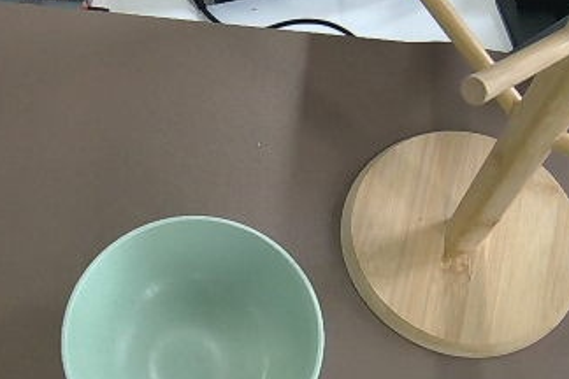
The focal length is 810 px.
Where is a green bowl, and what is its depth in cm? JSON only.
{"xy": [194, 327], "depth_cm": 46.2}
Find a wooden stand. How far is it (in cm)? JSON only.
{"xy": [459, 230], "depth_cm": 47.3}
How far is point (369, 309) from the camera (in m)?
0.487
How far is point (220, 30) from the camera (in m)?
0.566
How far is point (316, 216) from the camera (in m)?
0.511
